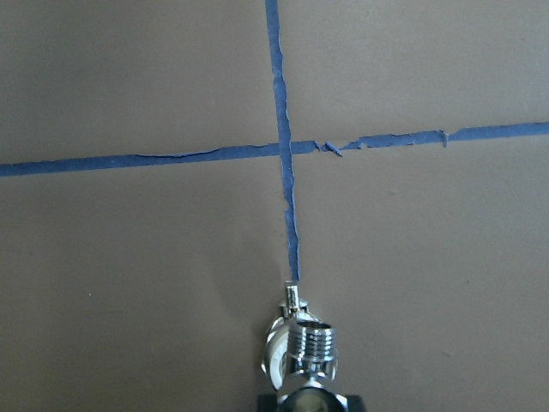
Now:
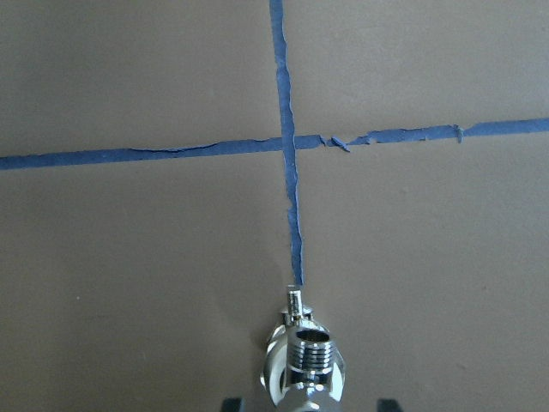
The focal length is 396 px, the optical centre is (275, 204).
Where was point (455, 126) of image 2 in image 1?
[441, 131]
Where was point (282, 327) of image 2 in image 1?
[281, 319]
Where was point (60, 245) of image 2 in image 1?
[73, 245]
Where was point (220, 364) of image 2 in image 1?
[222, 354]
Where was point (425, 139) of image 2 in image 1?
[413, 144]
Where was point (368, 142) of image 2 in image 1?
[359, 147]
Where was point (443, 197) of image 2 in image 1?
[430, 198]
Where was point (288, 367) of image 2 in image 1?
[289, 355]
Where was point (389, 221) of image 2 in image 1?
[380, 220]
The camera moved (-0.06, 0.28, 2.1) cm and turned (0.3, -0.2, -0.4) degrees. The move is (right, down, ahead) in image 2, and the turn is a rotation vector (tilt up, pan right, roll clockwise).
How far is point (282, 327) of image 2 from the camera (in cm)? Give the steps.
Same point in image 1: (281, 319)
Lens distortion: small
Without the rotation = (281, 319) rotated by (-0.3, 0.2, 0.4) degrees = (282, 321)
Shift in y = 321 - 327 = -6 px, too small to triangulate
Depth ≈ 24.5 cm
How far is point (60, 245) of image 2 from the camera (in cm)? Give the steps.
Same point in image 1: (73, 245)
Lens distortion: small
Without the rotation = (73, 245) rotated by (-0.3, 0.2, 0.4) degrees = (74, 246)
Shift in x = 74 - 60 = 14 px
Pixels from centre = 74 - 275 = -201 px
Depth = (focal length * move right - pixels from centre * move ahead) / shift = (396 * (-0.06) - (-201) * 2.1) / 14 = (-23.76 - (-422.1)) / 14 = 398.34 / 14 = 28.5 cm
